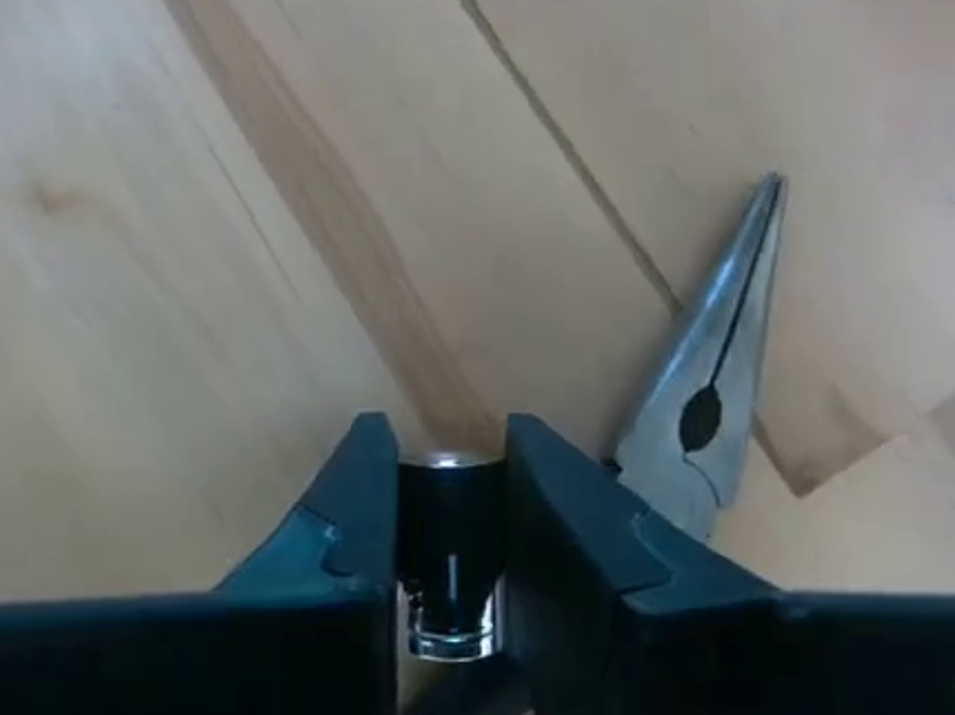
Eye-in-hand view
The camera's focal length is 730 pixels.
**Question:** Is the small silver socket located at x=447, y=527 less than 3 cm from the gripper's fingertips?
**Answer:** Yep.

